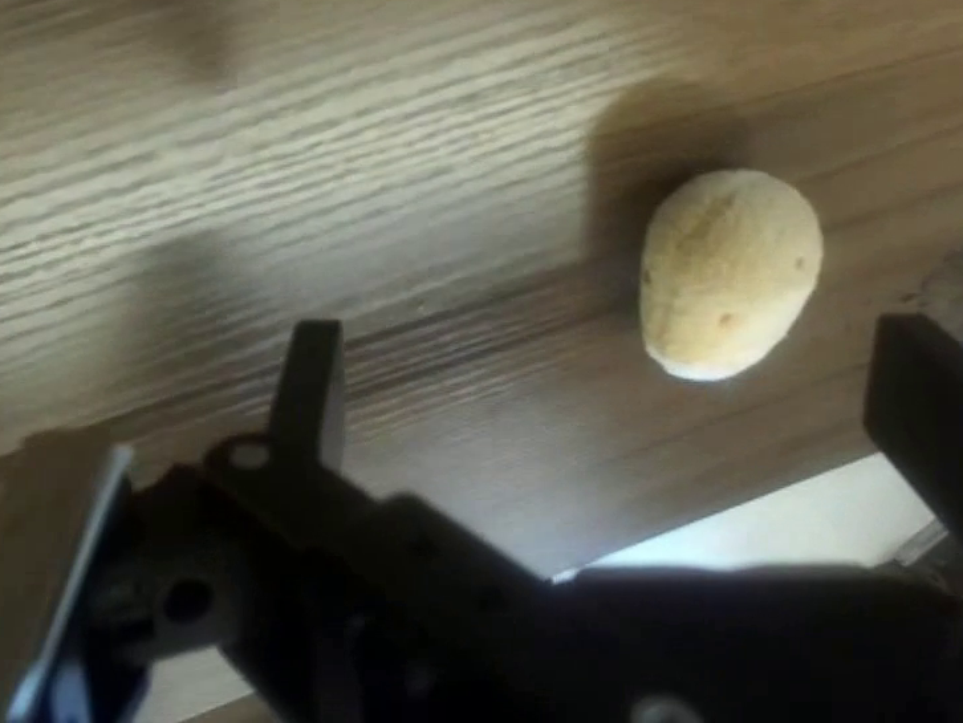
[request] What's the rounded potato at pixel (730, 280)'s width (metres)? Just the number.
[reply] 0.040
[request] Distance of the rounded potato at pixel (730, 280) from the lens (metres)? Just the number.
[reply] 0.207
